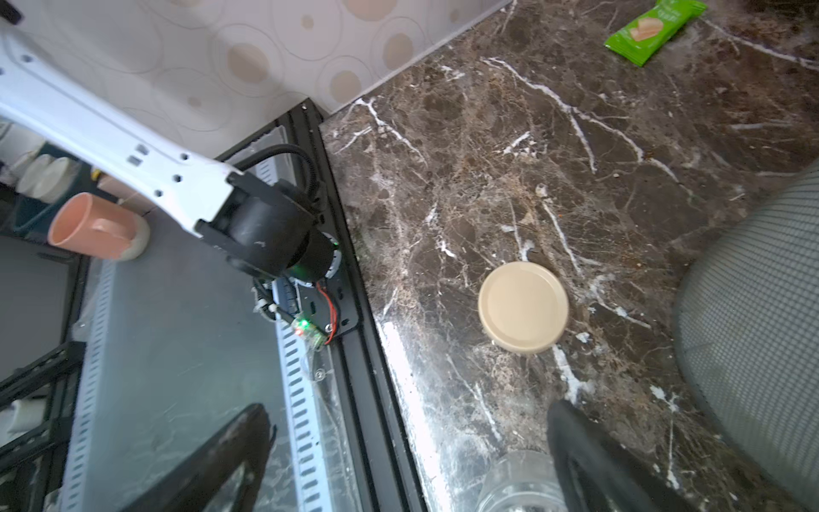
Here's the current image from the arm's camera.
Input: Robot, how far forward along the approach axis is the beige lid at (521, 299) from your fingertips?
Options: 165.6 centimeters | 35.8 centimeters | 77.0 centimeters | 16.6 centimeters
Output: 16.6 centimeters
Input: Is the beige lid at (521, 299) on the left or right of the gripper as seen in the photo?
Options: left | right
Output: right
